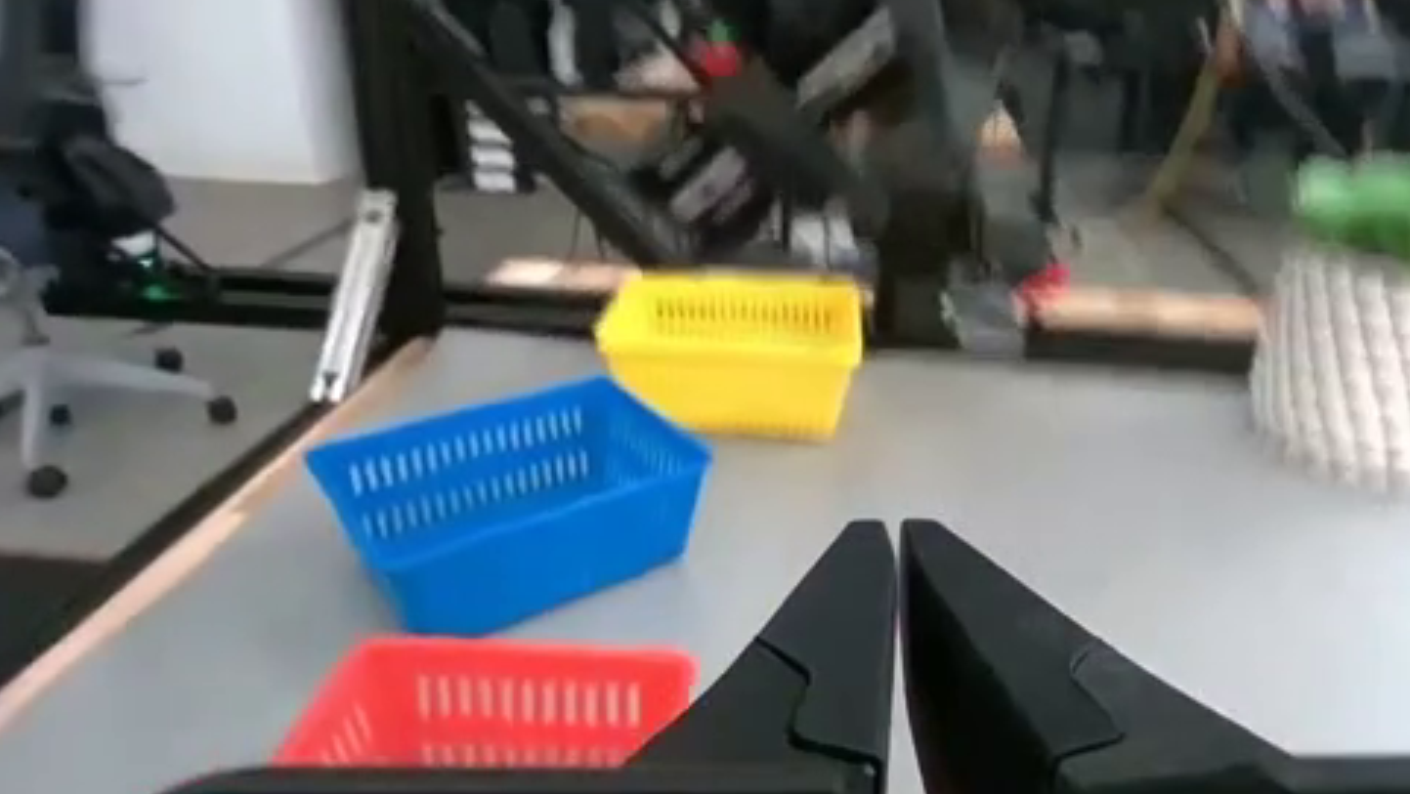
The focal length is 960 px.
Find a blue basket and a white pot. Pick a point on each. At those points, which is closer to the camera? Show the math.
Blue basket: at (449, 499), depth ≈ 46.7 cm
White pot: at (1388, 332), depth ≈ 52.0 cm
Depths: 46.7 < 52.0
Answer: blue basket
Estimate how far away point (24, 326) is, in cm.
240.1
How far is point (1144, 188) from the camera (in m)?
4.266
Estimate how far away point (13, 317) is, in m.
2.581
